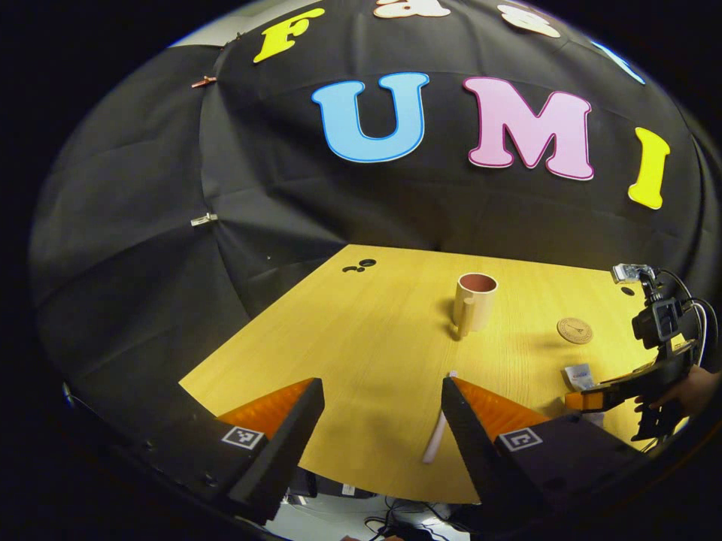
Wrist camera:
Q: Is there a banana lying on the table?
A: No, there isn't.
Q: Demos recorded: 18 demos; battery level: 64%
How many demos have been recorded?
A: 18 demos
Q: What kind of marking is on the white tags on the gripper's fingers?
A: Black-and-white square codes
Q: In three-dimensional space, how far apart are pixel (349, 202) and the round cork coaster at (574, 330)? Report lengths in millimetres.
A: Approx. 721 mm
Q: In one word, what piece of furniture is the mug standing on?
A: Table
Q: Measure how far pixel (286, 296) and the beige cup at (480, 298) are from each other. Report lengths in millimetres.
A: Approx. 453 mm
